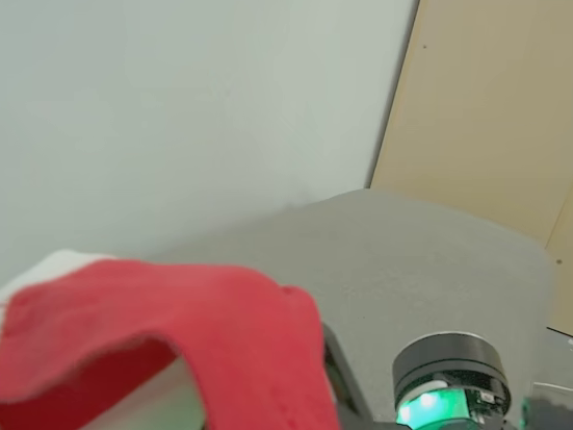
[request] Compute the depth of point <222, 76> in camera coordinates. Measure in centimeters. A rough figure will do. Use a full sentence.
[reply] From the viewpoint of this photo, point <222, 76> is 95 cm away.
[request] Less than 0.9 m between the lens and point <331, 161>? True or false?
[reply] false
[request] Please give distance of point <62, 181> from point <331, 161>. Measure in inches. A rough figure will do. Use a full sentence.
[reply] Between point <62, 181> and point <331, 161>, the distance is 35 in.
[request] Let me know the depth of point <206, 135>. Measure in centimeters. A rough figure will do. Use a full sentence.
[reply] From the viewpoint of this photo, point <206, 135> is 96 cm away.
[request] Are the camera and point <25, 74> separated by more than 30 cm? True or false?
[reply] true
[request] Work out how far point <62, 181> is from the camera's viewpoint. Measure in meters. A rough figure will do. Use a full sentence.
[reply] The camera is separated from point <62, 181> by 0.71 m.
